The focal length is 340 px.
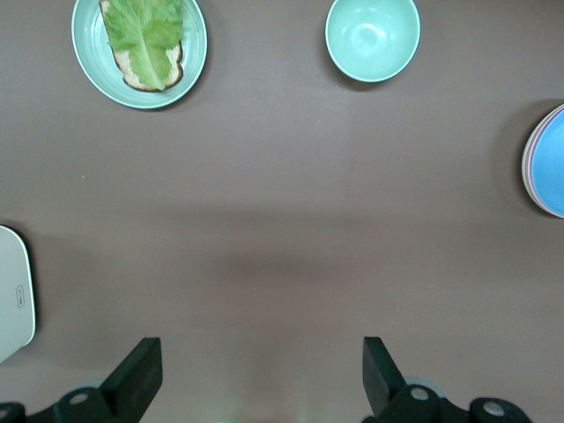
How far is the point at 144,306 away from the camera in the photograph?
620mm

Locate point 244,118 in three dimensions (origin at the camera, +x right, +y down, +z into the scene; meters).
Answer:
(-0.065, -0.157, 0.553)

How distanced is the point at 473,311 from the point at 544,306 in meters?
0.131

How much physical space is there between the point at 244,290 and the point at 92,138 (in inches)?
14.21

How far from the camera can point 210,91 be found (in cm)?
54.4

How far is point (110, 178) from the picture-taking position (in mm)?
571

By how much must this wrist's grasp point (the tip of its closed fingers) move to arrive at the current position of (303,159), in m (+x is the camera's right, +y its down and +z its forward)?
(0.041, -0.155, 0.403)

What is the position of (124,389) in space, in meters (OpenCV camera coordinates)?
(-0.055, 0.060, 0.117)

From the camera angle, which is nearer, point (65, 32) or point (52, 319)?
point (65, 32)

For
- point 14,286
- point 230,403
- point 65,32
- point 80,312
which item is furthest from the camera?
point 230,403

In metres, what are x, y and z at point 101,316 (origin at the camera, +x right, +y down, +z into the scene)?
(-0.337, 0.187, 0.624)

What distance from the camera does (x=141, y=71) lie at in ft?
1.645

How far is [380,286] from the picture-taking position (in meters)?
0.616

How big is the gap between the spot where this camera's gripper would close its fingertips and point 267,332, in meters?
0.494

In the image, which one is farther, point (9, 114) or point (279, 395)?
point (279, 395)

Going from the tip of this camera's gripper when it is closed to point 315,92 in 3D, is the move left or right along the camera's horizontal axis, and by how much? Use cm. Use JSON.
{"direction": "right", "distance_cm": 6.0}

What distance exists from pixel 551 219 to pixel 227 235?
567 mm

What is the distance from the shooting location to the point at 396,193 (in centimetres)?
58.1

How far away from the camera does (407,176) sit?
57.5cm

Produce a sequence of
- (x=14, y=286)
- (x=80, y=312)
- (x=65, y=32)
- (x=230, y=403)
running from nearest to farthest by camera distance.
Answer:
(x=65, y=32), (x=14, y=286), (x=80, y=312), (x=230, y=403)

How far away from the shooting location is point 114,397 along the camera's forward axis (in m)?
0.113

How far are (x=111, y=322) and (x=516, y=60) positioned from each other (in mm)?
825

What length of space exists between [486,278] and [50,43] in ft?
2.713

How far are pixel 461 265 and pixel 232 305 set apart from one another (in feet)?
1.375

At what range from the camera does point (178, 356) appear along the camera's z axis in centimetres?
64.2

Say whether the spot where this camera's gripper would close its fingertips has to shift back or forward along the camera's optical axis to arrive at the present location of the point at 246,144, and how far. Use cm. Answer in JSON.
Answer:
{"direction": "forward", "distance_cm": 39.7}

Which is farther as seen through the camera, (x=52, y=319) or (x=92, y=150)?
(x=52, y=319)
